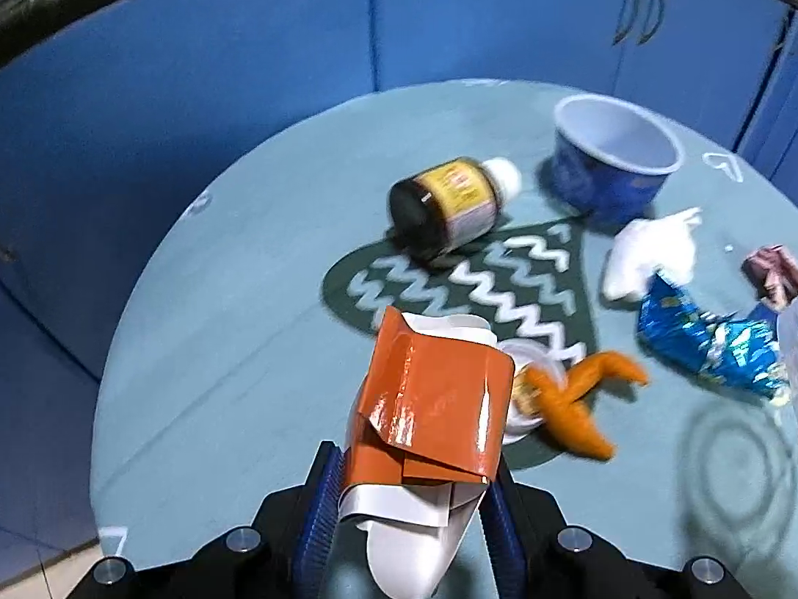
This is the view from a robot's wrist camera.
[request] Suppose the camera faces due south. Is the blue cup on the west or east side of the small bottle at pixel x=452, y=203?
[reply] west
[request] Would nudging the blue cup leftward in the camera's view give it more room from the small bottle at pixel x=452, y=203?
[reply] no
